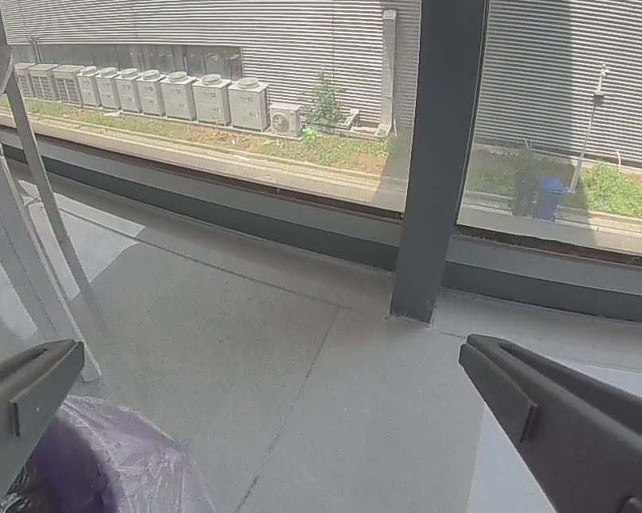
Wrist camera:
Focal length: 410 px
measured depth of the point at 317,240 (cm)	73.3
the point at 164,49 or the point at 71,465 nearer camera	point at 71,465
range to the point at 466,489 (cm)	45.9
the point at 71,465 to the point at 164,49 straight line (cm)	68.4
distance from camera to the point at 390,250 (cm)	68.8
